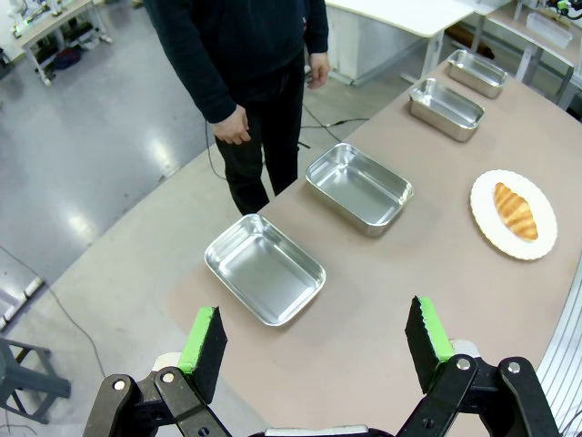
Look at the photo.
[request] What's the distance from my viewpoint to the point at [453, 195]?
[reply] 62.9 centimetres.
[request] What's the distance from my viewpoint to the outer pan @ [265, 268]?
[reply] 57.1 centimetres.
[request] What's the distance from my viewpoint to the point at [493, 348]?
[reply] 46.2 centimetres.
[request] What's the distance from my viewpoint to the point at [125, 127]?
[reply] 217.8 centimetres.
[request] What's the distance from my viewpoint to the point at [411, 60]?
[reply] 234.8 centimetres.
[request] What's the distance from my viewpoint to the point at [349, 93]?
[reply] 215.0 centimetres.
